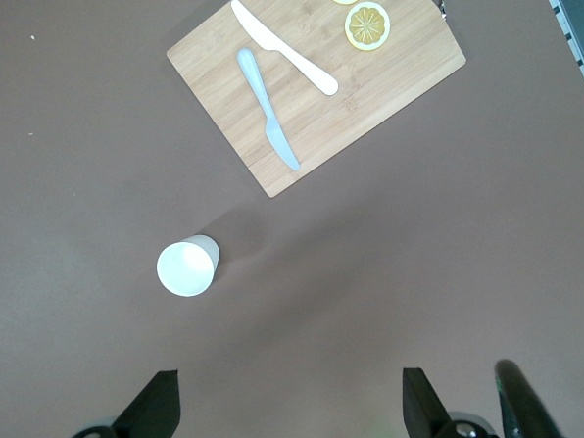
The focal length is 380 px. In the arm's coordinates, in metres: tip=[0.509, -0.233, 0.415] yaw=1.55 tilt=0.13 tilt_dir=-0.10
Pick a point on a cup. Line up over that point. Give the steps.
Cup: at (186, 265)
Spot straight below the gripper: (308, 207)
Offset right in the picture ≈ -0.165 m
Offset up in the picture ≈ -0.063 m
Picture right, in the arm's axes = (cos(yaw), sin(yaw)) = (cos(1.55), sin(1.55)) = (0.021, 1.000)
Picture up, in the arm's axes = (-sin(yaw), cos(yaw)) = (-1.000, 0.021)
Move = offset right × picture right + offset up × picture up = -0.165 × (0.021, 1.000) + (-0.063) × (-1.000, 0.021) = (0.060, -0.166) m
Target = tip + move = (0.509, -0.233) + (0.060, -0.166) = (0.569, -0.399) m
Length of the move = √(0.060² + (-0.166)²) = 0.177 m
Already lined up (within 0.02 m)? 0.177 ≥ 0.02, so no
